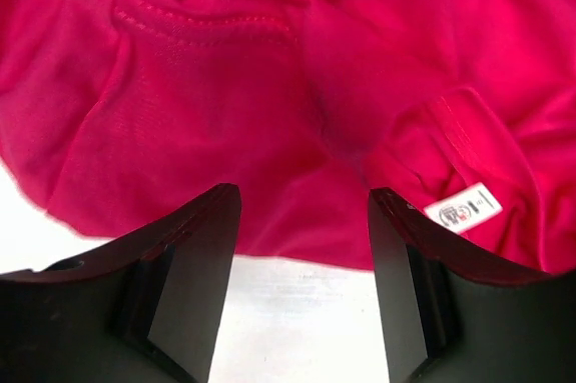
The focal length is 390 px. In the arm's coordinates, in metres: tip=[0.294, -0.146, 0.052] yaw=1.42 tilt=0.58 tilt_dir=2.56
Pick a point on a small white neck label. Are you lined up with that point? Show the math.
Small white neck label: pixel (471, 207)
Spot straight below the gripper: (289, 168)
Gap right in the picture ≈ 0.091 m
Gap up in the picture ≈ -0.030 m
Picture right, in the arm's axes = (cos(yaw), sin(yaw)) = (cos(1.42), sin(1.42)) = (0.150, 0.989)
Picture up, in the arm's axes = (-sin(yaw), cos(yaw)) = (-0.989, 0.150)
Move = gap right · picture right + gap up · picture up = 0.091 · (0.150, 0.989) + (-0.030) · (-0.989, 0.150) = (0.043, 0.085) m
New position = tip + move = (0.294, -0.146) + (0.043, 0.085) = (0.337, -0.061) m
Distance to move = √(0.043² + 0.085²) = 0.095 m
Lined up (within 0.02 m)? 0.095 ≥ 0.02, so no
